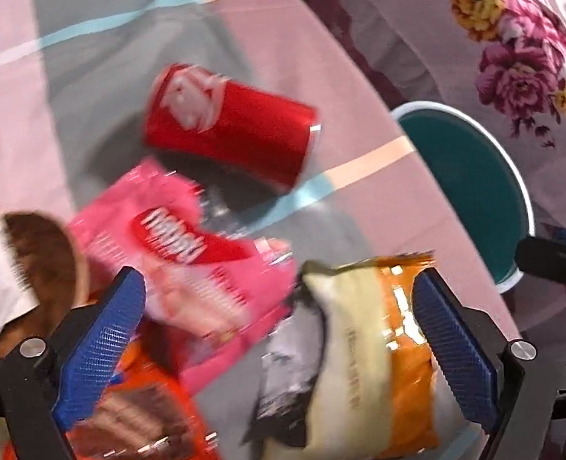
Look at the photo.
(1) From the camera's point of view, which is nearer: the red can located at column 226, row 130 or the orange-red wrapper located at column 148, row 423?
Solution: The orange-red wrapper.
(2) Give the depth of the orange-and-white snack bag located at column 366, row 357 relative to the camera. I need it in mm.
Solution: Around 184 mm.
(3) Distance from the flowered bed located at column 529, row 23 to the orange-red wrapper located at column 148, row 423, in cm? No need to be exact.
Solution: Around 59 cm.
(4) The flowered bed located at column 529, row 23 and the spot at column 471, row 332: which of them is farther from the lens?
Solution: The flowered bed located at column 529, row 23.
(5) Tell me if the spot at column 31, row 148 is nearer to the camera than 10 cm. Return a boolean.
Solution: False
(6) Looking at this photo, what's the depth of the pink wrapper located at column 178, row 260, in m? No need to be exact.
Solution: Around 0.17 m.
